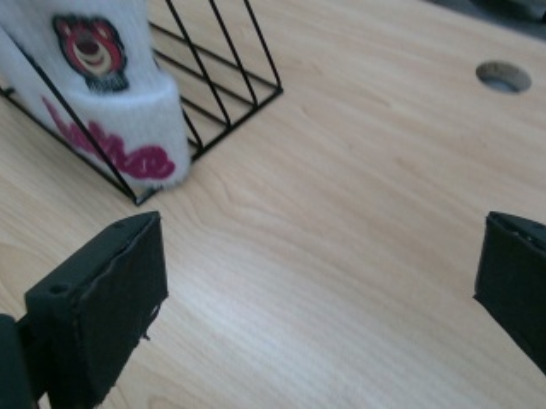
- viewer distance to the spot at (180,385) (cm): 19
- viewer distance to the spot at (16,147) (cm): 30
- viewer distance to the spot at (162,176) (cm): 26
